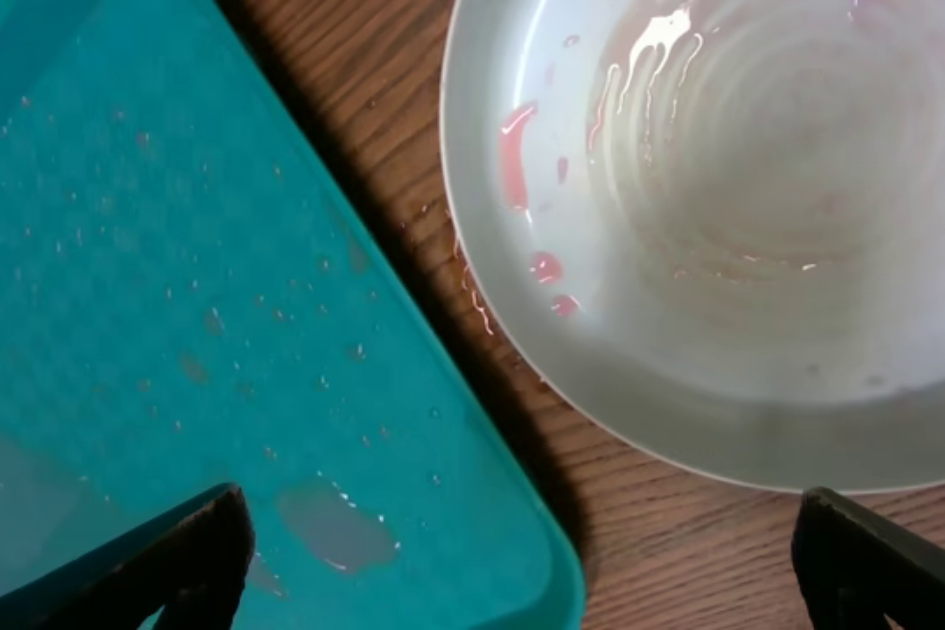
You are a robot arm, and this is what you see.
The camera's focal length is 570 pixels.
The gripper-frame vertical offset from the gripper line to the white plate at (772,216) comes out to 1.2 inches up.
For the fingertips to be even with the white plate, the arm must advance 3.2 inches.
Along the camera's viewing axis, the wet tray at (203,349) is 9.0 inches out.
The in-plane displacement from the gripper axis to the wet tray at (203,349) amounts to 5.0 inches to the left and 1.4 inches down.
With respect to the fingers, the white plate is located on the right.
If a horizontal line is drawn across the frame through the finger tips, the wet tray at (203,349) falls above it.
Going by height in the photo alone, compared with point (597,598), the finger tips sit higher.
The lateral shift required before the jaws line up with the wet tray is 5.0 inches to the left.
